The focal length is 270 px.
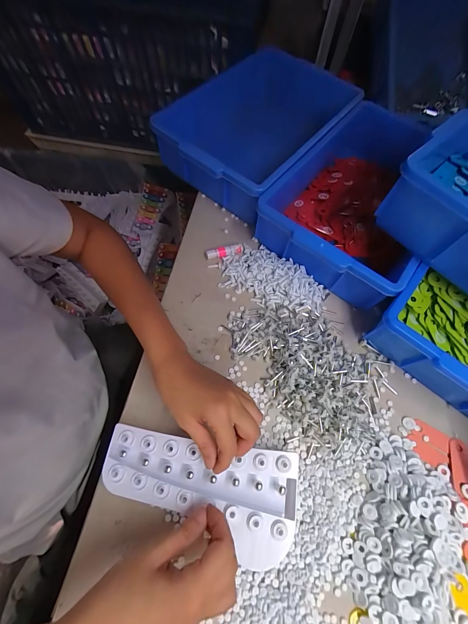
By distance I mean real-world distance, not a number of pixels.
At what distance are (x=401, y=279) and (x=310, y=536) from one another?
34.5cm

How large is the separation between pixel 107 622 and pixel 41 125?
1.342 m

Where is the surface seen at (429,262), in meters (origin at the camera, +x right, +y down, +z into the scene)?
(0.264, -0.067, 0.359)

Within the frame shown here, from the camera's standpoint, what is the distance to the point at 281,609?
0.965ft

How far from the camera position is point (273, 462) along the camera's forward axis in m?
0.323

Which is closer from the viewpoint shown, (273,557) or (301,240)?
(273,557)

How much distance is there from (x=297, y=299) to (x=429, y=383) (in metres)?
0.230

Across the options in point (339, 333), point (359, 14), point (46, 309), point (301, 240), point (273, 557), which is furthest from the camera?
point (359, 14)

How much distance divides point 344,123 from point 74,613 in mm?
745

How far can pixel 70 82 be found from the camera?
32.53 inches

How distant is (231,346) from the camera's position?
41.1 cm

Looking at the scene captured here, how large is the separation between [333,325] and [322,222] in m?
0.204

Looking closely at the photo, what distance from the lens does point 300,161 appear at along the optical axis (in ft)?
1.470

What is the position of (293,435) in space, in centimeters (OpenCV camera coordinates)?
(8.2, 17.0, 36.7)

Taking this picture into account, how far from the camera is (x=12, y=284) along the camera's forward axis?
28.3 centimetres

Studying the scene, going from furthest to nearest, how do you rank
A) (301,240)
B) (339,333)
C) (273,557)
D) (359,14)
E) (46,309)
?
(359,14)
(339,333)
(301,240)
(46,309)
(273,557)

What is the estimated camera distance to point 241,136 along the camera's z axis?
0.883 metres

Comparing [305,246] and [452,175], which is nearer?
[305,246]

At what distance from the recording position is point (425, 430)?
1.247 ft

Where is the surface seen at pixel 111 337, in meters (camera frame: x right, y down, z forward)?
(-0.223, 0.046, 0.484)

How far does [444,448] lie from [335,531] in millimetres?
192

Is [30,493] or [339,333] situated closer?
[30,493]

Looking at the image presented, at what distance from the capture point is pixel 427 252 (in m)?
0.355
